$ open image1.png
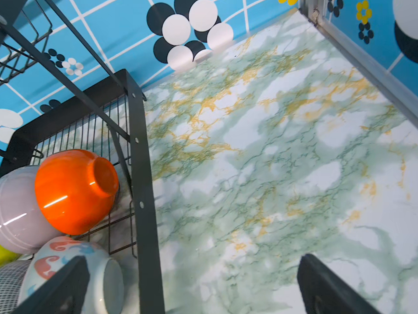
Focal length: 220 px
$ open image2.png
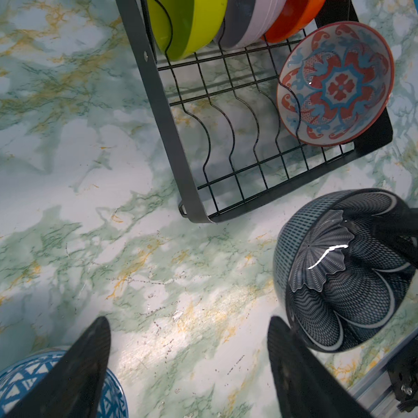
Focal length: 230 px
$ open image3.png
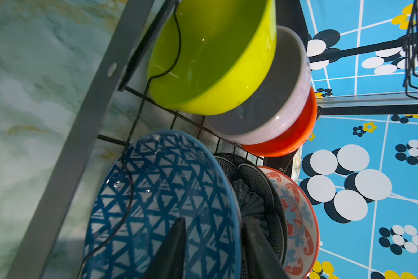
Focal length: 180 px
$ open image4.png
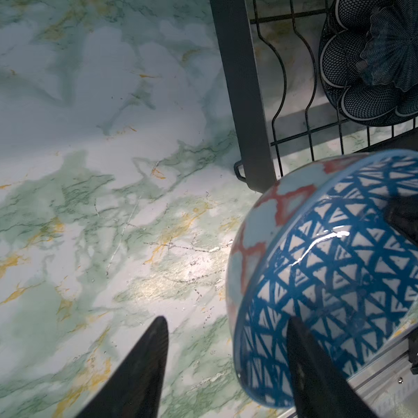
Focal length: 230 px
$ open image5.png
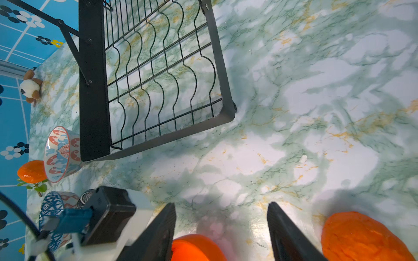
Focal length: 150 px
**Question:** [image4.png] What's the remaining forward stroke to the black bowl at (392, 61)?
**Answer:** Projected onto the approach axis, the distance from the fingertips to the black bowl at (392, 61) comes to 170 millimeters.

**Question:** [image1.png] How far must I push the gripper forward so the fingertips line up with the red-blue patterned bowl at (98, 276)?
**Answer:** Ignoring sideways offset, the red-blue patterned bowl at (98, 276) is ahead of the fingertips along the tool axis by 70 millimeters.

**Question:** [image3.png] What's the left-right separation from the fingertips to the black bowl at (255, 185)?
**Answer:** The side offset from the fingertips to the black bowl at (255, 185) works out to 42 millimeters right.

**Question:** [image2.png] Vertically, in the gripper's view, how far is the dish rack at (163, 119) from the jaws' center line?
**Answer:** In the eye-in-hand camera, the up/down gap between the gripper's aim and the dish rack at (163, 119) is 49 millimeters up.

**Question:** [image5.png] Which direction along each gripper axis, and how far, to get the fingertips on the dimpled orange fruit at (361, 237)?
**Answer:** The gripper-frame move from the fingertips to the dimpled orange fruit at (361, 237) is 121 millimeters right, 45 millimeters down and 10 millimeters forward.

